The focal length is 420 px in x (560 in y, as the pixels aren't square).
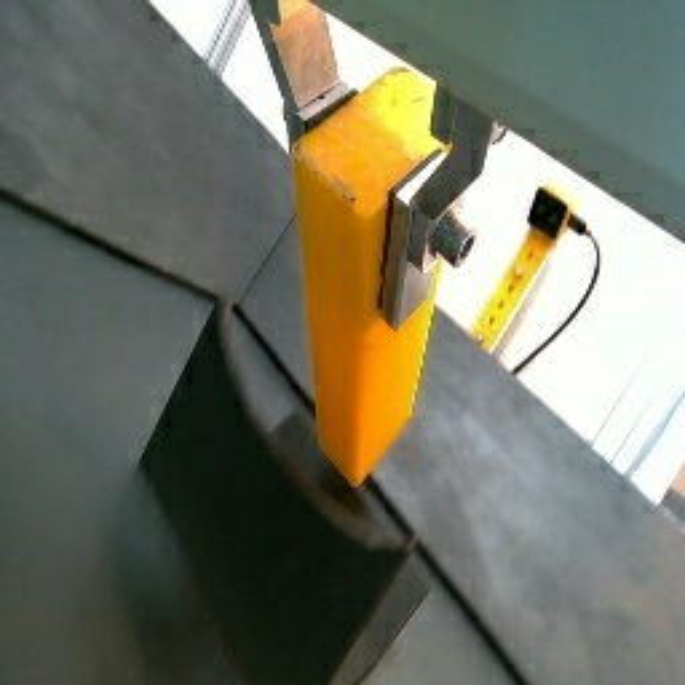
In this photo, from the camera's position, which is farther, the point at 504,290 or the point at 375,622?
the point at 504,290

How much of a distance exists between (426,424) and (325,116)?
0.327m

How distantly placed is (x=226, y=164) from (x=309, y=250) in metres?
0.391

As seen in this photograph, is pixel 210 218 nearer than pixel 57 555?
No

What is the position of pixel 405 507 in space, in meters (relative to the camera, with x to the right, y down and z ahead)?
(0.063, 0.108, 0.371)

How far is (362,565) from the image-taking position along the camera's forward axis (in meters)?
0.143

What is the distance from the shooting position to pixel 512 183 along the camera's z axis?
59.2cm

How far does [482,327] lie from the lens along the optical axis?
0.550 metres

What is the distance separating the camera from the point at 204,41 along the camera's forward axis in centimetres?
94.4

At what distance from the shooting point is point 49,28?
1.087 feet

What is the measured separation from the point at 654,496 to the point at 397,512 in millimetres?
293

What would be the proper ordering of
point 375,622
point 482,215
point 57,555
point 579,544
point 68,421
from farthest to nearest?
1. point 482,215
2. point 579,544
3. point 375,622
4. point 68,421
5. point 57,555

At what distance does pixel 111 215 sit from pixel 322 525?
12.50 inches

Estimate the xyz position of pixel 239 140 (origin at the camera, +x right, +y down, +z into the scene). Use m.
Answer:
(-0.117, -0.190, 0.515)

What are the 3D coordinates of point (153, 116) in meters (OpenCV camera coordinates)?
(-0.178, -0.169, 0.410)

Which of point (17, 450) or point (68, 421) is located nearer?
point (17, 450)

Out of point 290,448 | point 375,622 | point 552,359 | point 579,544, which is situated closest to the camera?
point 375,622

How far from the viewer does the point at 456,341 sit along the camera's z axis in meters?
0.488

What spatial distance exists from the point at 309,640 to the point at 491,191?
570mm

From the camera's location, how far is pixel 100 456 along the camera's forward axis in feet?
0.624

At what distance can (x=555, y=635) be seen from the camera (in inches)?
12.66

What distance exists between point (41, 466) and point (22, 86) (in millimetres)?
263

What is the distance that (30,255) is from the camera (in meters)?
0.277
